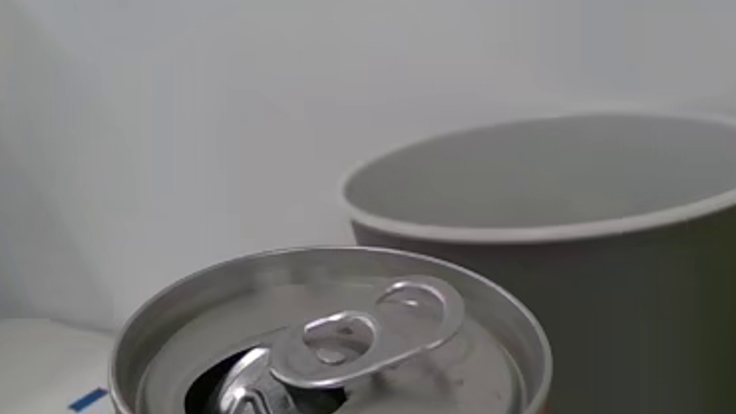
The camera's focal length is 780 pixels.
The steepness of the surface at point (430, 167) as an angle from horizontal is 67 degrees.
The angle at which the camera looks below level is 17 degrees.
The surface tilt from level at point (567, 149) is 76 degrees.
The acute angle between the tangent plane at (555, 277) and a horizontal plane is 80 degrees.
